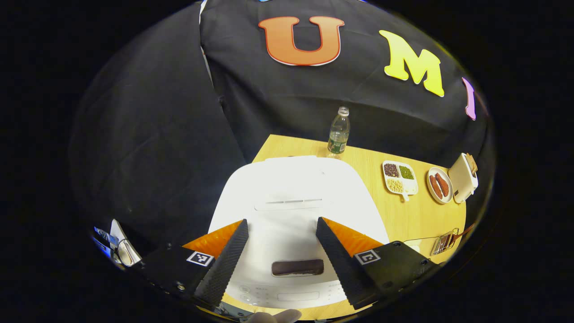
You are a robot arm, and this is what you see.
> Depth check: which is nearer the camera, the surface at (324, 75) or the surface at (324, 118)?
The surface at (324, 75).
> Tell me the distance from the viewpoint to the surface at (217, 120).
About 0.595m.
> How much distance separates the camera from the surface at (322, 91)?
About 0.435m.
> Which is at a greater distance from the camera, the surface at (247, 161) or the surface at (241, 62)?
The surface at (247, 161).
